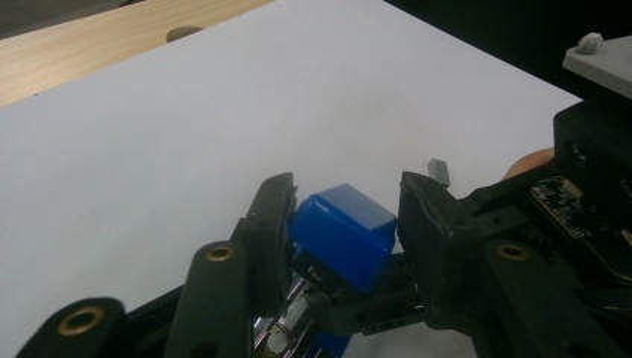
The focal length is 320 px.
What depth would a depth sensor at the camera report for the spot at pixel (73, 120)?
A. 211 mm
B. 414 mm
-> A
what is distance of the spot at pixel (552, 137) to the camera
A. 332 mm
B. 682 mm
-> A
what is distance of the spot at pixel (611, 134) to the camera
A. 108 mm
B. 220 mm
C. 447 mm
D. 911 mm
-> A
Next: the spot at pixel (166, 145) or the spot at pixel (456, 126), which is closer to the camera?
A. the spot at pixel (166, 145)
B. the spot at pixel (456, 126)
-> A
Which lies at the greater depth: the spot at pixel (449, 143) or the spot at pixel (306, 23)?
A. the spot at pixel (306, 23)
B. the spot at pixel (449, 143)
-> A
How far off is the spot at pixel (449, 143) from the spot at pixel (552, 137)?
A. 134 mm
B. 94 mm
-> A
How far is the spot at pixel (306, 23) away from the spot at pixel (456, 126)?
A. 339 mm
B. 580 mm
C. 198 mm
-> C
